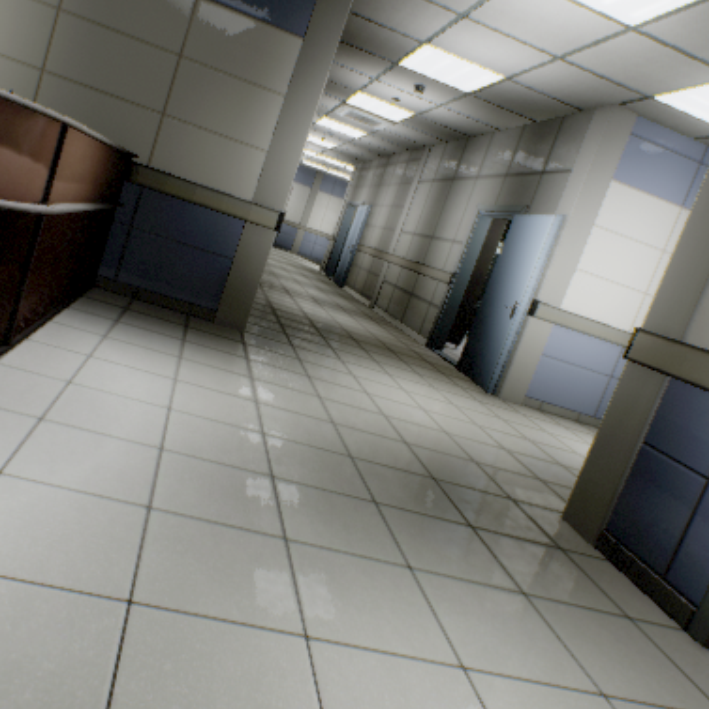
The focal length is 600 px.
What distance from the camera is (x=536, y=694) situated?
1.91m

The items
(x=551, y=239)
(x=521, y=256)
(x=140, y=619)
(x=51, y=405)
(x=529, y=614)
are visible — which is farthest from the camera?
(x=521, y=256)

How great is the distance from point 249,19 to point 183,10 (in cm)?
55

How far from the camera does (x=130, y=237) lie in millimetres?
5067

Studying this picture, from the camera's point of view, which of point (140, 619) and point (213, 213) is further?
point (213, 213)

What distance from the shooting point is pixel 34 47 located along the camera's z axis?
4517 mm

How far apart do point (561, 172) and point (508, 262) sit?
1.15 meters

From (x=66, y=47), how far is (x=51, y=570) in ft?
14.9

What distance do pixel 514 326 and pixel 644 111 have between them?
2519mm

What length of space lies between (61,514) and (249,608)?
2.15ft

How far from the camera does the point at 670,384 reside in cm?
316

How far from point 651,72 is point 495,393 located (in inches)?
136

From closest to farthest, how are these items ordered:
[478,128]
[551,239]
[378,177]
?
[551,239], [478,128], [378,177]

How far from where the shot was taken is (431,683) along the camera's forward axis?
5.81ft

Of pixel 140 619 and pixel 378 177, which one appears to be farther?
pixel 378 177

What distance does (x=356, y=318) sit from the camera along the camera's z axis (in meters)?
9.48

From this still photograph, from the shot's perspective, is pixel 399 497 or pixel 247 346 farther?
pixel 247 346

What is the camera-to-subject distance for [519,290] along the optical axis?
21.9 feet

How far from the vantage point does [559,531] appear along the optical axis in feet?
11.1

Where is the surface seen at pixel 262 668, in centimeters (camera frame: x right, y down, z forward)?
(-24, 79, 157)

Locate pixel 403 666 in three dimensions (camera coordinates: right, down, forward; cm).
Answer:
(13, 88, 179)

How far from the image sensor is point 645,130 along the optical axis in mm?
6459

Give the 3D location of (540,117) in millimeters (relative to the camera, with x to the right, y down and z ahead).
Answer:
(2273, -2951, 7468)
